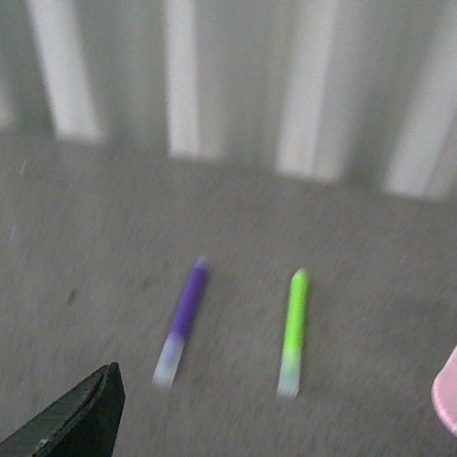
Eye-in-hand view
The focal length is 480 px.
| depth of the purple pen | 38.1 cm |
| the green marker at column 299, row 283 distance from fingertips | 35.8 cm |
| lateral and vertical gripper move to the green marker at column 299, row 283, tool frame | 2.3 cm right and 15.8 cm down |
